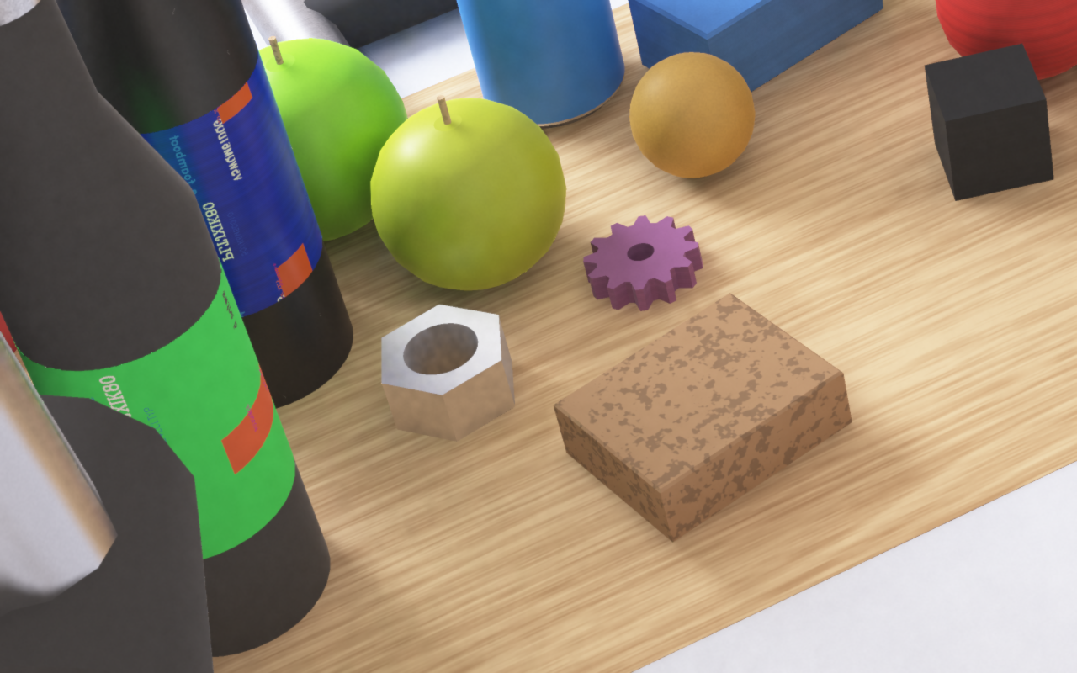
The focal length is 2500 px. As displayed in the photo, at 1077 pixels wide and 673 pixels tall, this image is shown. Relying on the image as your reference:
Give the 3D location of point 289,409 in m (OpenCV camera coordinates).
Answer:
(-0.081, 0.024, 0.815)

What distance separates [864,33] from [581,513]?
0.250m

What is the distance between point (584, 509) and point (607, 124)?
0.638 feet

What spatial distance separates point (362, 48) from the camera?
0.970 m

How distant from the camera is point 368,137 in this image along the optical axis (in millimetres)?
842

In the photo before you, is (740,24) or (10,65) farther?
(740,24)

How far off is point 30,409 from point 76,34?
256 millimetres

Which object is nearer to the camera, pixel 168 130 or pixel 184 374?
pixel 184 374

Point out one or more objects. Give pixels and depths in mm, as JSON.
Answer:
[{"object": "ball", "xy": [692, 114], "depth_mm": 833}, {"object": "nut", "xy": [448, 373], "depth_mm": 780}]

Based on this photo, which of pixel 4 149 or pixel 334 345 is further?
pixel 334 345

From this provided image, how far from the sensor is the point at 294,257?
2.598 feet

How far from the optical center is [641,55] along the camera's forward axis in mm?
915

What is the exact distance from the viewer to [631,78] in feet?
3.005

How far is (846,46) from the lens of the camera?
0.903 m

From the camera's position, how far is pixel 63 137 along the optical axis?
634mm

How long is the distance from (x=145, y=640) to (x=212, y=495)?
0.192 m

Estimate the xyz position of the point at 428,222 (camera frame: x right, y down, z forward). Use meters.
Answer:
(-0.035, -0.037, 0.804)

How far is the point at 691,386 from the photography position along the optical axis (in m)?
0.750
